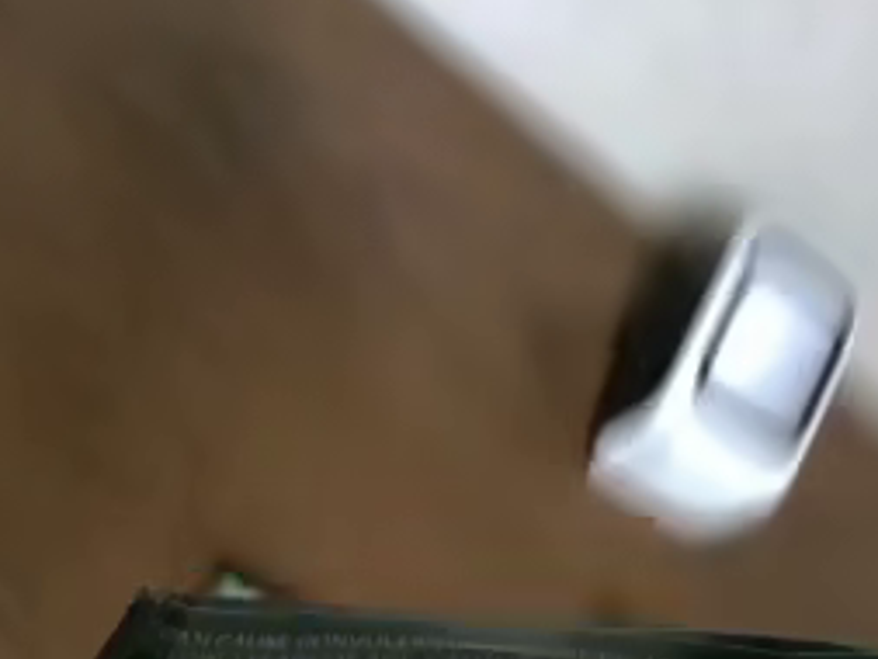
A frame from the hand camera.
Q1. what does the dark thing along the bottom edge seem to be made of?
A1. it looks like dark plastic, with some faint lettering on it, though it's hard to be sure.

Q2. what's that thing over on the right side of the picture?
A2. it's a blurry, shiny white or silvery object with rounded ends and dark lines along its sides, but i can't tell exactly what it is.

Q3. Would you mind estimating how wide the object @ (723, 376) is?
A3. 4.5 inches.

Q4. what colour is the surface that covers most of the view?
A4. brown, with blurry darker patches

